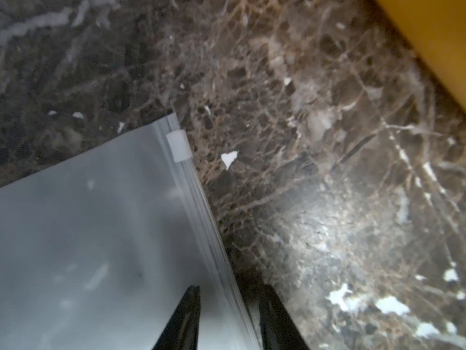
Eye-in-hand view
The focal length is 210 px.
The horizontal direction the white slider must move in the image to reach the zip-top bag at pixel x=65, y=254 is left.
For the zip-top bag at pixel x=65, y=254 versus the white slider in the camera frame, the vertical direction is down.
